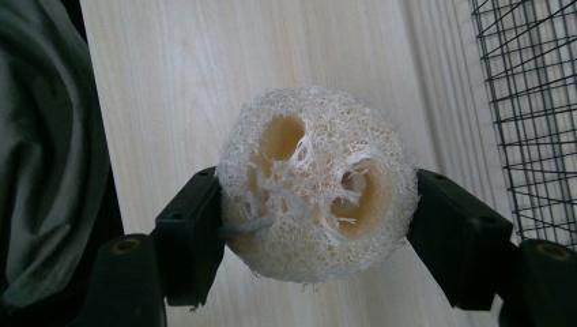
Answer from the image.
The camera's distance to the loofah sponge located at [316, 184] comes out to 2.9 in.
In the real scene, pixel [557, 135] and pixel [268, 143] are separated by 7.4 in, point to point.
The scene depth at pixel [479, 233] is 2.5 in.
Seen from the camera, pixel [267, 252] lies at a depth of 2.9 in.
The loofah sponge located at [316, 184] and pixel [267, 252] are 0.8 in apart.
Seen from the camera, pixel [350, 100] lies at a depth of 3.0 in.
Pixel [285, 123] and pixel [479, 233] are 2.0 in apart.
Pixel [268, 143] has a depth from the camera of 3.0 in.
